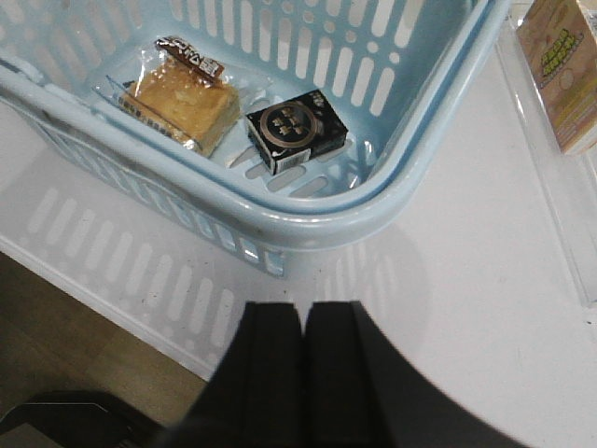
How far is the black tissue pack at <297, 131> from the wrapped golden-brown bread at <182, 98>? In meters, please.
Approx. 0.099m.
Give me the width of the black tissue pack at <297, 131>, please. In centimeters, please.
Approx. 7.8cm.
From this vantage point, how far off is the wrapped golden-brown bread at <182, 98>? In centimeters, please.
Approx. 37.6cm.
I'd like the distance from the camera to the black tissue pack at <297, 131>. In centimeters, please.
Approx. 39.7cm.
